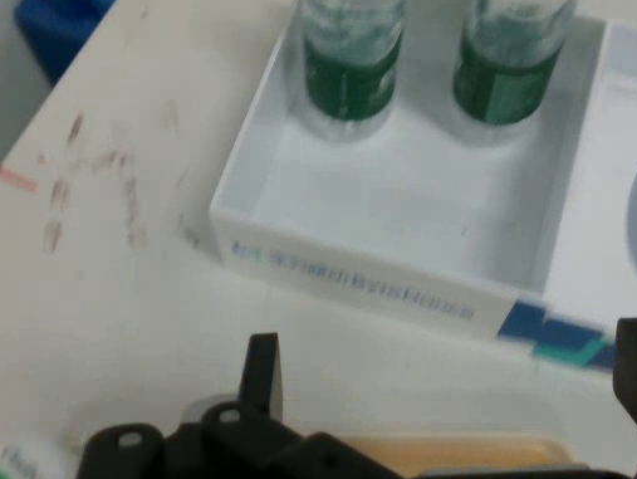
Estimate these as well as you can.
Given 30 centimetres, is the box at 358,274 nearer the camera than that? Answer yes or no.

No

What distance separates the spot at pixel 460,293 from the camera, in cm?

42.7 centimetres

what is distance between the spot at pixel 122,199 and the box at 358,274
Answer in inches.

7.4 inches

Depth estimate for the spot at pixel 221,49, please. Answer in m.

0.584 metres

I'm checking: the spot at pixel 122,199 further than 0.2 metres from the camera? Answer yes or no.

Yes

